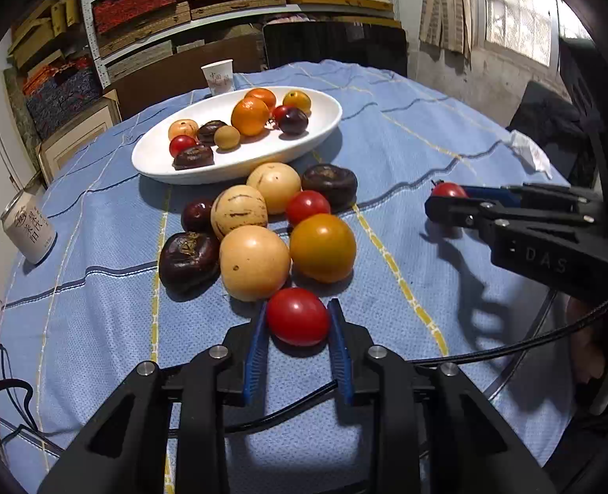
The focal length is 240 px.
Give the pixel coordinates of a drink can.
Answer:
[29, 228]

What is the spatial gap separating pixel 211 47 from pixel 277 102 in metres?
1.113

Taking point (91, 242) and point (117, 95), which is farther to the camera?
point (117, 95)

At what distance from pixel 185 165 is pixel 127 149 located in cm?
26.3

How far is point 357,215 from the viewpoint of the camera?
6.98 inches

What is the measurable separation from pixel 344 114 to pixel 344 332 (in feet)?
1.030

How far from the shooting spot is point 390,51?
45.87 inches

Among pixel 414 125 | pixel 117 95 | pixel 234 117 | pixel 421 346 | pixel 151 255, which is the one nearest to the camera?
pixel 421 346

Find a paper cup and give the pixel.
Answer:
(218, 76)

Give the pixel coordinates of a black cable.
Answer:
(497, 350)

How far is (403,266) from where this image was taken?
0.474 feet

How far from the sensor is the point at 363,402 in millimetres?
64

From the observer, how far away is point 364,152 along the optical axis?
0.773 feet

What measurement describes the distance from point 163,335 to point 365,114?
0.333 metres

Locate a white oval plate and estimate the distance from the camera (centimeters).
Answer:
(320,134), 19.4 centimeters

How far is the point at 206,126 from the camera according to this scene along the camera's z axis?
24.6 cm

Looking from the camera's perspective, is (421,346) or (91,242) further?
(91,242)

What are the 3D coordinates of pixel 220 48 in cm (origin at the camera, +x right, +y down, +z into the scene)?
(-43.3, -106.4, 91.4)

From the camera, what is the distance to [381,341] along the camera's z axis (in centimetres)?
11.6

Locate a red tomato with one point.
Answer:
(298, 317)

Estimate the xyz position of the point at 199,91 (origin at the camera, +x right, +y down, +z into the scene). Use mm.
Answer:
(-282, -425, 516)

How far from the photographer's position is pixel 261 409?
3.84 inches
